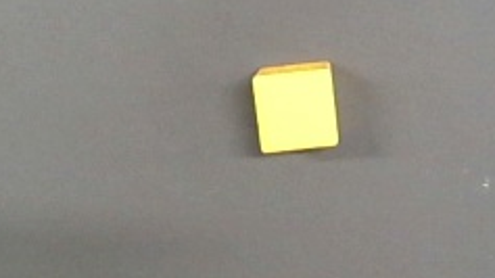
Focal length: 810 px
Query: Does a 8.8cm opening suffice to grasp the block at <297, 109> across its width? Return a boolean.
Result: True
